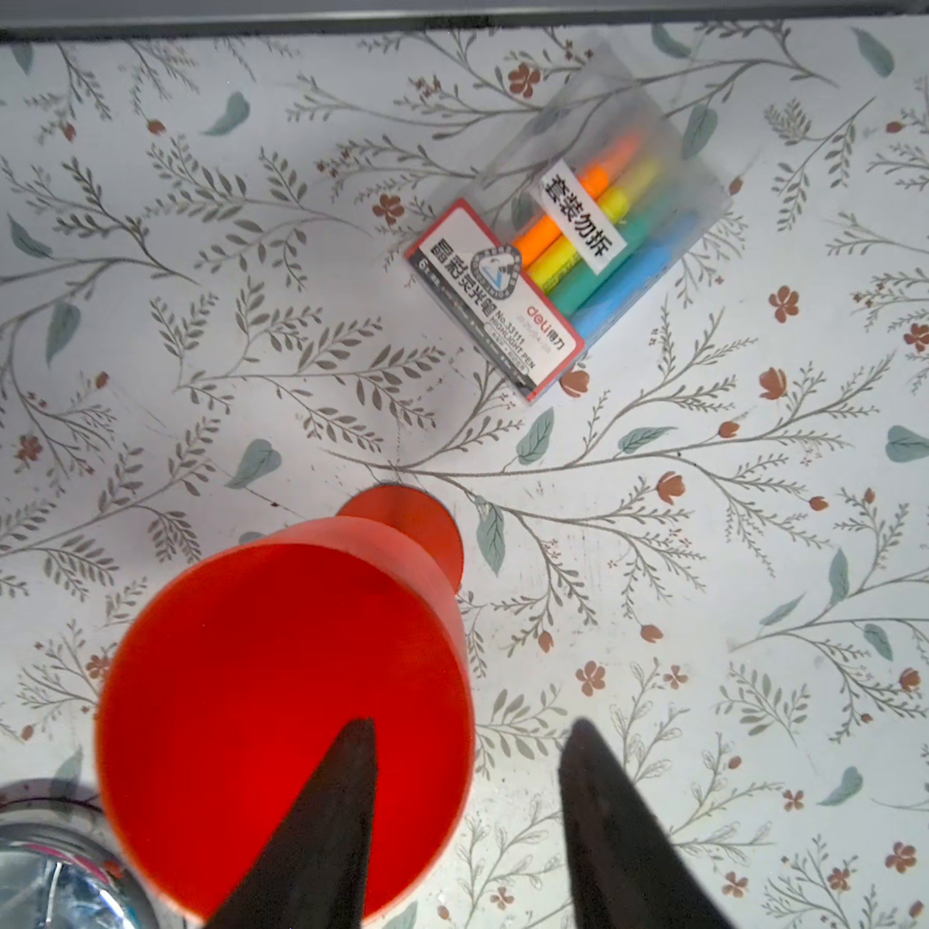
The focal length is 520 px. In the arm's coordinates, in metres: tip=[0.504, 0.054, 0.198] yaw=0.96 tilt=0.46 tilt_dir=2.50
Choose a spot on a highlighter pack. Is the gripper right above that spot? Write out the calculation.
Highlighter pack: pixel (593, 201)
Going straight down, the gripper lands at: (463, 699)
Error right in the image ≈ 0.066 m
Error up in the image ≈ 0.164 m
Image right, in the arm's axes = (cos(yaw), sin(yaw)) = (cos(0.96), sin(0.96)) = (0.574, 0.819)
Image up, in the arm's axes = (-sin(yaw), cos(yaw)) = (-0.819, 0.574)
Move = error right · image right + error up · image up = 0.066 · (0.574, 0.819) + 0.164 · (-0.819, 0.574) = (-0.096, 0.148) m
New position = tip + move = (0.504, 0.054) + (-0.096, 0.148) = (0.408, 0.202) m
Length of the move = √((-0.096)² + 0.148²) = 0.176 m
Lined up (within 0.02 m)? 0.176 ≥ 0.02, so no
